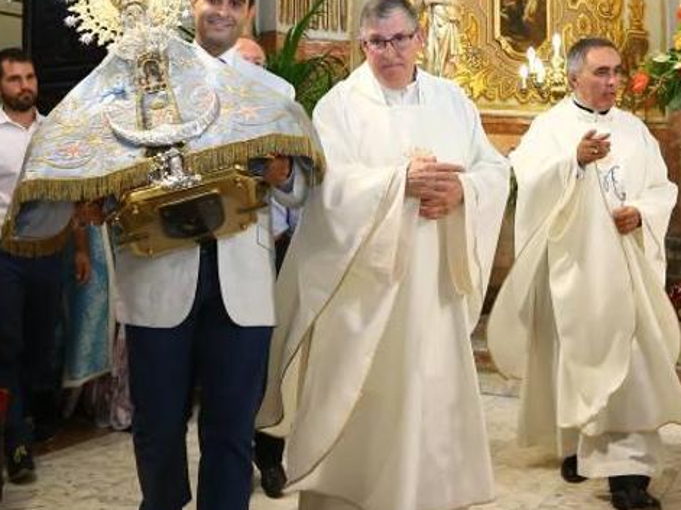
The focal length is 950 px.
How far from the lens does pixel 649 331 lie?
12.3ft

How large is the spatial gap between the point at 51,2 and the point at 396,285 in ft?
15.4

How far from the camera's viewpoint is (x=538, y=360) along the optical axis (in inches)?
161

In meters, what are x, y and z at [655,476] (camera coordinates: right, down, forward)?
(1.34, 0.94, 3.94)

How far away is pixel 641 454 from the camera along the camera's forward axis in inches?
145

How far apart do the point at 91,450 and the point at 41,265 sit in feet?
3.27

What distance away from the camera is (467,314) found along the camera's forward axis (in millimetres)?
2903

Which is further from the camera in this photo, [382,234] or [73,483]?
[73,483]

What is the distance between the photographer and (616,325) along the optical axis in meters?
3.68

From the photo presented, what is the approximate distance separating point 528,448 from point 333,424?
2.06 metres

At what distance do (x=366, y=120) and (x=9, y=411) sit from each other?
90.4 inches

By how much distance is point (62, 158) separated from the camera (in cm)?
248

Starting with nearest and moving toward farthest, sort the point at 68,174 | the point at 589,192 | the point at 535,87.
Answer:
the point at 68,174 → the point at 589,192 → the point at 535,87

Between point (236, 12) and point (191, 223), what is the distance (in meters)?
0.93

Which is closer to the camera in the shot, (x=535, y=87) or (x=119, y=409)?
(x=119, y=409)

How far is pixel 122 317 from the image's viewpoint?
2711 mm

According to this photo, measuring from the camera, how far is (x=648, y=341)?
3764 mm

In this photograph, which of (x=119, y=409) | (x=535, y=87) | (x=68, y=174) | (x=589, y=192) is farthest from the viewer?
(x=535, y=87)

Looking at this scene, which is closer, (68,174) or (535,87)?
(68,174)

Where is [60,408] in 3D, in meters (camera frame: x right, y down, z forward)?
(-1.54, 0.84, 5.45)

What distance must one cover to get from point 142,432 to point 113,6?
119cm

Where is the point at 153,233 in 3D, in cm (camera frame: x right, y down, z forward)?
(-48, -6, 254)

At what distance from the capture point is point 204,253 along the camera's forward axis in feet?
8.66
